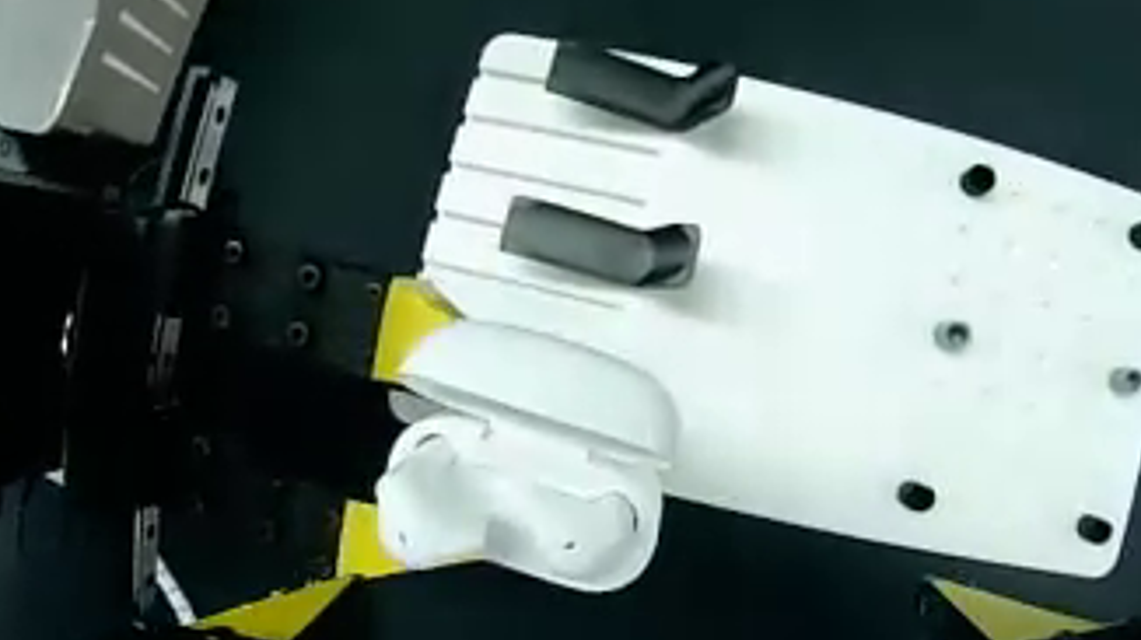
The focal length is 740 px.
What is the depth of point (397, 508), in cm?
11.1
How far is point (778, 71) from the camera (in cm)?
28.0
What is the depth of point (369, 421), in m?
0.139
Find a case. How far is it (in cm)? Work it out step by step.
Location: (530, 470)
Endpoints: (401, 437), (660, 480)
Size in the image = sqrt((660 - 401)^2 + (480 - 437)^2) = 263 px
True size: about 4.6 cm
Distance = focal length * true size / size in the image = 740 * 4.6 / 263 = 12.9 cm
